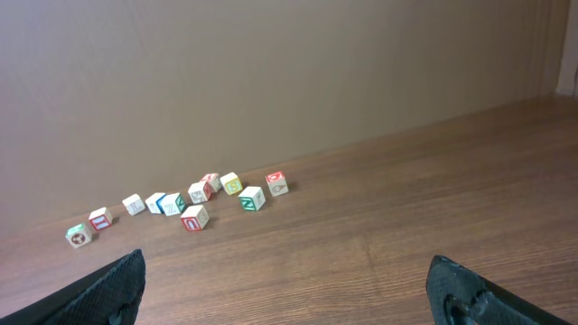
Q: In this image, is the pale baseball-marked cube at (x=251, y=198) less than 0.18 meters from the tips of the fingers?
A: Nope
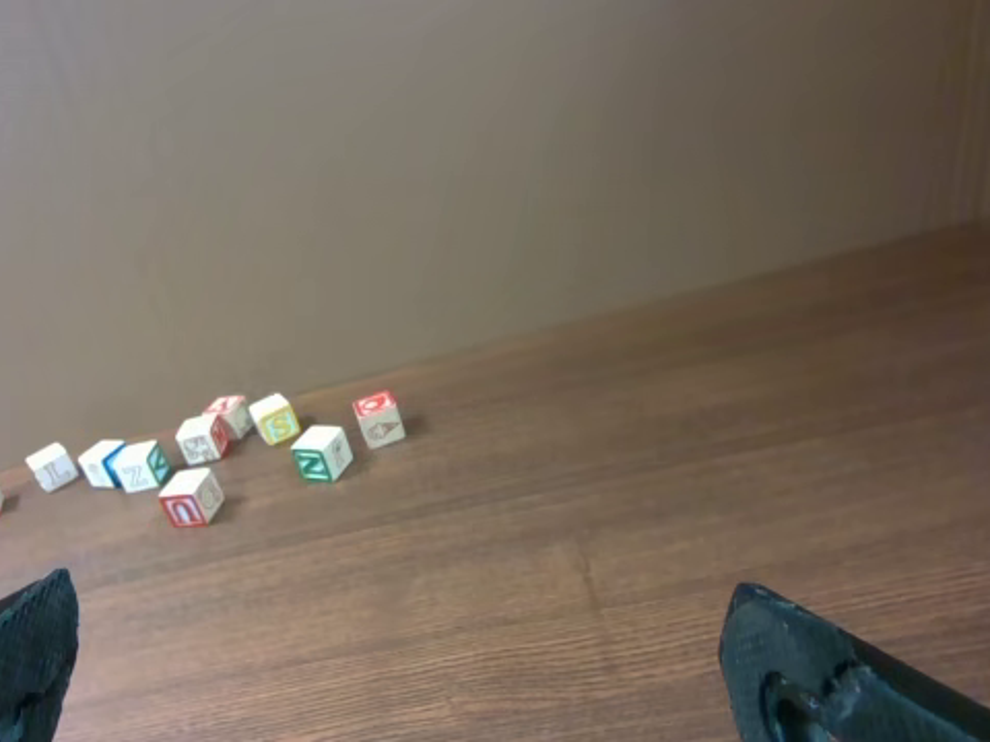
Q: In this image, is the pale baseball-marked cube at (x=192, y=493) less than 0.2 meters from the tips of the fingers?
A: Nope
